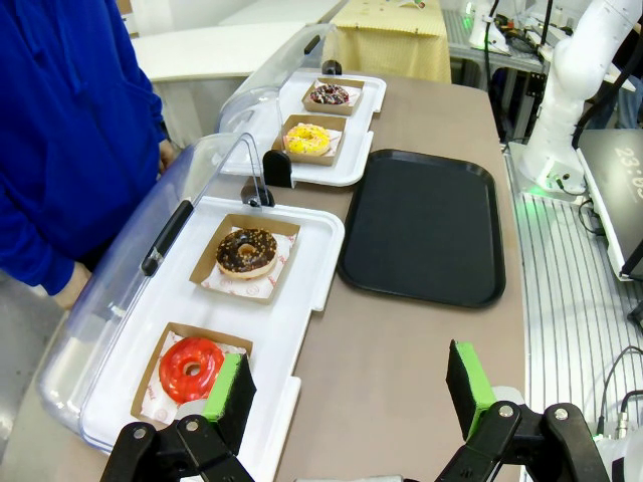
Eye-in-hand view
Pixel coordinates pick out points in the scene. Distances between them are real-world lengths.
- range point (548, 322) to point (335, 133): 23.3 inches
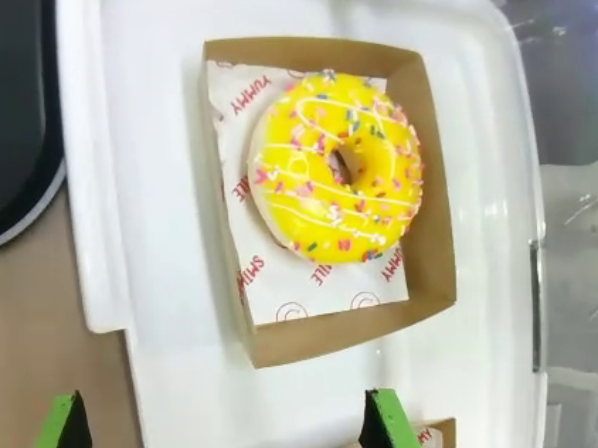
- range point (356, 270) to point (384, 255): 0.8 inches
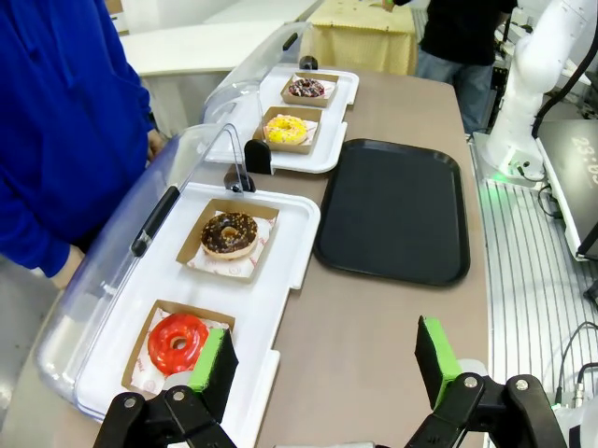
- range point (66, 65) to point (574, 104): 90.1 inches
